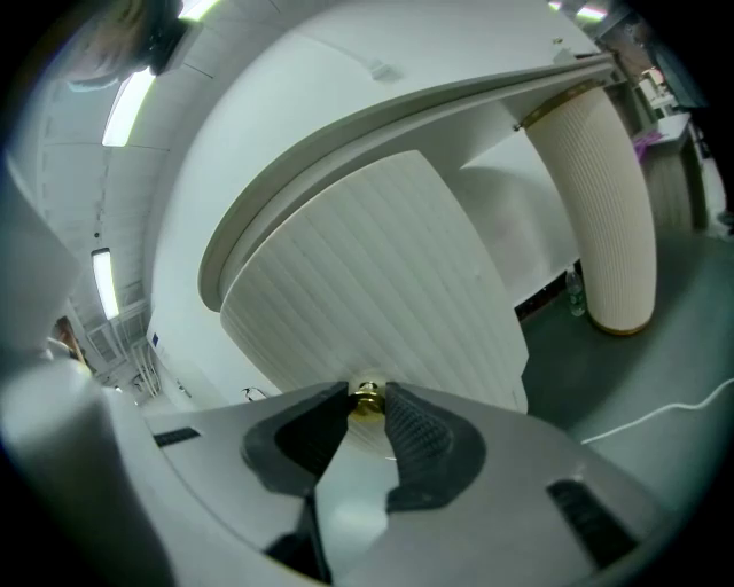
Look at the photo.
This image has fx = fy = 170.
Question: Estimate the distance that separates the small brass knob at [367, 399] and the spot at pixel [489, 213]. Reply in plain English.
Answer: Close to 76.9 centimetres.

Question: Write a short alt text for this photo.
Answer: Gripper holding a brass knob on a white grooved furniture panel.

Question: Can you tell how far the spot at pixel [489, 213] is from the camera? Reply in plain English.
Answer: Somewhere near 56.3 centimetres.

Question: Let me know the depth of the spot at pixel [466, 188]. Reply in plain English.
Answer: 55.3 centimetres or so.

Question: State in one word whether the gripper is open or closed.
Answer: Closed

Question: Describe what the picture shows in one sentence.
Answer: A fisheye view shows a gripper with dark fingers at a brass knob on a white grooved panel, part of white furniture with a ribbed, rounded leg standing on a dark green floor.

Question: depth of the small brass knob at [367, 399]
Reply in plain English.
Answer: 10.1 centimetres, roughly.

